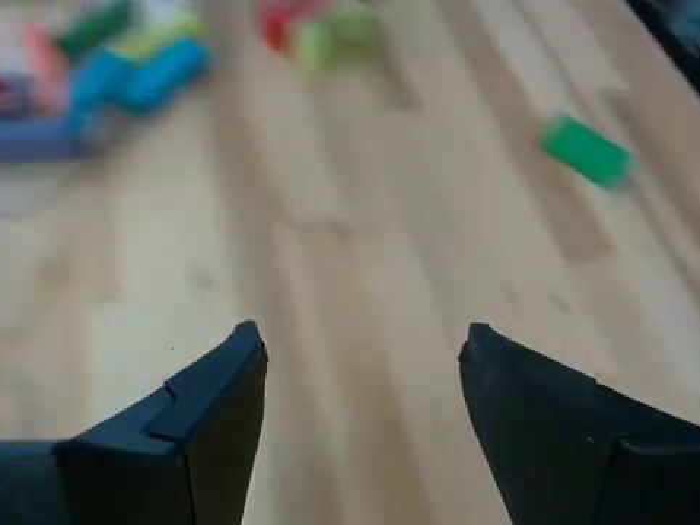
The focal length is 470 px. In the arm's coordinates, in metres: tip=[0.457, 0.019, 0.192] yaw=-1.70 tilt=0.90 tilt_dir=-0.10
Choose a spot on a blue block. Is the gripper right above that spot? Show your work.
Blue block: pixel (178, 64)
Going straight down, the gripper lands at: (349, 466)
Error right in the picture ≈ -0.121 m
Error up in the picture ≈ 0.276 m
Picture right, in the arm's axes = (cos(yaw), sin(yaw)) = (cos(-1.70), sin(-1.70)) = (-0.129, -0.992)
Picture up, in the arm's axes = (-sin(yaw), cos(yaw)) = (0.992, -0.129)
Move = error right × picture right + error up × picture up = -0.121 × (-0.129, -0.992) + 0.276 × (0.992, -0.129) = (0.289, 0.084) m
New position = tip + move = (0.457, 0.019) + (0.289, 0.084) = (0.746, 0.103) m
Distance to move = √(0.289² + 0.084²) = 0.301 m
Lined up (within 0.02 m)? 0.301 ≥ 0.02, so no
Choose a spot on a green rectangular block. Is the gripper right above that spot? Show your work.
Green rectangular block: pixel (578, 146)
Going straight down, the gripper lands at: (349, 466)
Error right in the picture ≈ 0.174 m
Error up in the picture ≈ 0.213 m
Picture right, in the arm's axes = (cos(yaw), sin(yaw)) = (cos(-1.70), sin(-1.70)) = (-0.129, -0.992)
Picture up, in the arm's axes = (-sin(yaw), cos(yaw)) = (0.992, -0.129)
Move = error right × picture right + error up × picture up = 0.174 × (-0.129, -0.992) + 0.213 × (0.992, -0.129) = (0.189, -0.200) m
New position = tip + move = (0.457, 0.019) + (0.189, -0.200) = (0.646, -0.181) m
Distance to move = √(0.189² + (-0.200)²) = 0.275 m
Lined up (within 0.02 m)? 0.275 ≥ 0.02, so no
